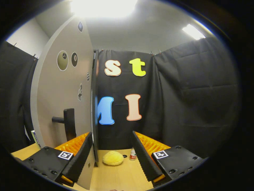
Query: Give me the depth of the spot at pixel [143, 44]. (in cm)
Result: In camera coordinates, the spot at pixel [143, 44] has a depth of 102.2 cm.
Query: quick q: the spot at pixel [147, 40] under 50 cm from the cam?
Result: nope
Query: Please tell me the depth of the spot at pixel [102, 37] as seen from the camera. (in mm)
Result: From the lens, the spot at pixel [102, 37] is about 942 mm away.
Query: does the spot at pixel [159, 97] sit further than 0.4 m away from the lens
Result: yep
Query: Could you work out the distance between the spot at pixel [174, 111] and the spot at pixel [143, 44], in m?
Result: The distance of the spot at pixel [174, 111] from the spot at pixel [143, 44] is about 1.053 m.
